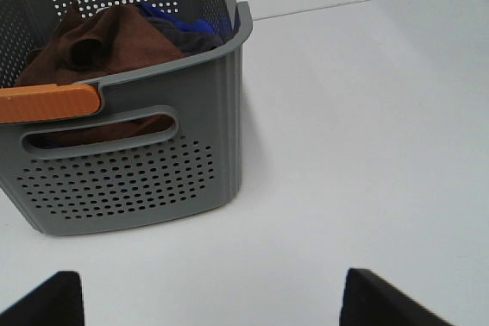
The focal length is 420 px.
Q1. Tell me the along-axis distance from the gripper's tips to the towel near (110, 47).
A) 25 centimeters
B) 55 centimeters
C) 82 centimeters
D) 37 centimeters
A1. D

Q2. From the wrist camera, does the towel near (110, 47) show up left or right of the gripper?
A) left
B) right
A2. A

